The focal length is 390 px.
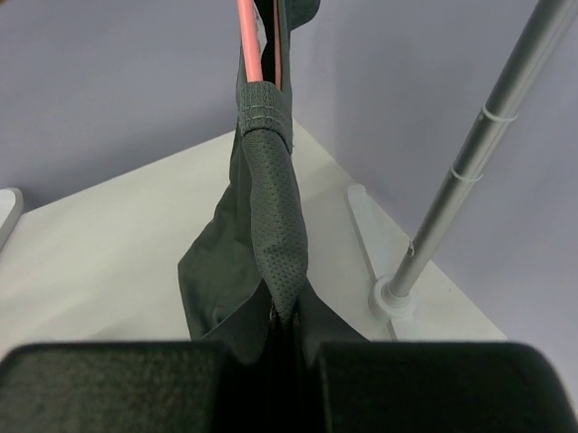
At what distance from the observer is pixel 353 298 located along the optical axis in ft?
1.641

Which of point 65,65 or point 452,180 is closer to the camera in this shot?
point 452,180

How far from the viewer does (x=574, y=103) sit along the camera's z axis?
11.77 inches

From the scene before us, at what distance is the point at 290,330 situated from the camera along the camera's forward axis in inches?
3.34

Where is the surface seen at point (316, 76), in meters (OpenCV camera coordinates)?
(0.042, -0.210, 0.584)

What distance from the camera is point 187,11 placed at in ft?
1.733

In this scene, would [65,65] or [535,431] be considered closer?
[535,431]

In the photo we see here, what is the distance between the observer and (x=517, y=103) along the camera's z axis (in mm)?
232

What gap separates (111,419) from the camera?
3.0cm

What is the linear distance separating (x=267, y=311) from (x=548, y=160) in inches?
13.41

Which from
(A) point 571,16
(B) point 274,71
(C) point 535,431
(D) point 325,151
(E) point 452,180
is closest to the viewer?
(C) point 535,431

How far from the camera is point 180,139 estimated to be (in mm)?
682

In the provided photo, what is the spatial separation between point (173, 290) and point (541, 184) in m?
0.426

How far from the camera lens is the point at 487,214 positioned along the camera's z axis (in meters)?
0.419

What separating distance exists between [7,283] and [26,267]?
2.9 cm

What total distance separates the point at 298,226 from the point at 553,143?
12.55 inches

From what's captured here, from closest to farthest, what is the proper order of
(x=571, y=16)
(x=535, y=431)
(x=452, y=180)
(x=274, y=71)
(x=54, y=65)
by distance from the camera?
(x=535, y=431)
(x=274, y=71)
(x=571, y=16)
(x=452, y=180)
(x=54, y=65)

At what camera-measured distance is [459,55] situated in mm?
366

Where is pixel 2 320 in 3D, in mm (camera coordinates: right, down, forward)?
(-349, 127, 466)

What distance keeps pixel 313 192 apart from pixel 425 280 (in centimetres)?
20.9

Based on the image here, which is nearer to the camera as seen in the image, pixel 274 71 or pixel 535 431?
pixel 535 431

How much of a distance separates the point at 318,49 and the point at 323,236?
26.5 cm

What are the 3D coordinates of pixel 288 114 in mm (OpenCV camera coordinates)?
(0, -29, 112)
